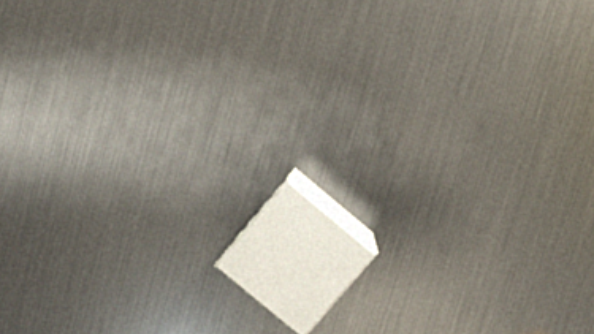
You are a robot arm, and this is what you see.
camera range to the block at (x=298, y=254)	0.223 m
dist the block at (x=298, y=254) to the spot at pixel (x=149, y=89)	0.089 m
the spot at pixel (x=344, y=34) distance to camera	0.253 m
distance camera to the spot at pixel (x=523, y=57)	0.250 m
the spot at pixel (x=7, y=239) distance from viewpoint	0.268 m
